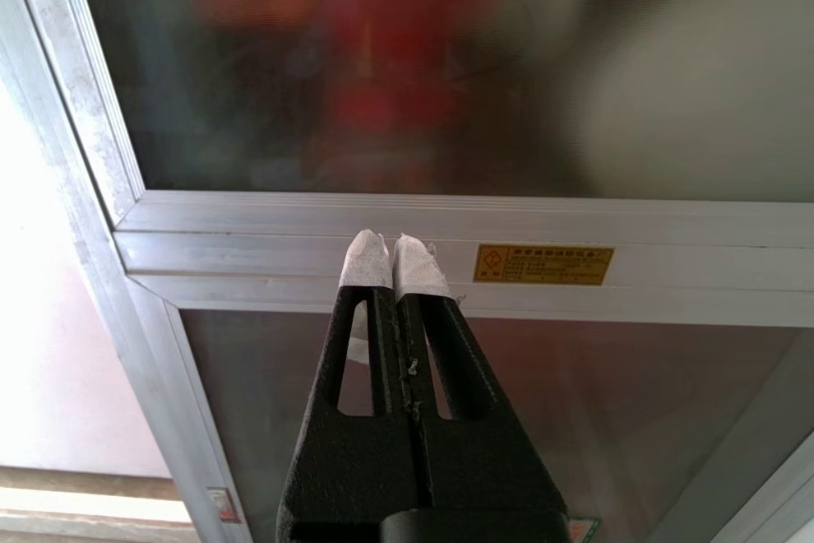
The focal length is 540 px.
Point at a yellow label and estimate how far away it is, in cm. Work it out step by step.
Location: (544, 265)
Edge pixels: (476, 262), (607, 266)
Span in pixels = sqrt((607 - 476)**2 + (266 - 262)**2) = 131 px
Real span ~ 9.0 cm
Distance from the camera = focal length * real span / span in pixels = 540 * 9.0 / 131 = 37.1 cm
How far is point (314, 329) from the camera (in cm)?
44.1
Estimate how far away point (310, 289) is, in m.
0.411
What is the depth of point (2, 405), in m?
0.948
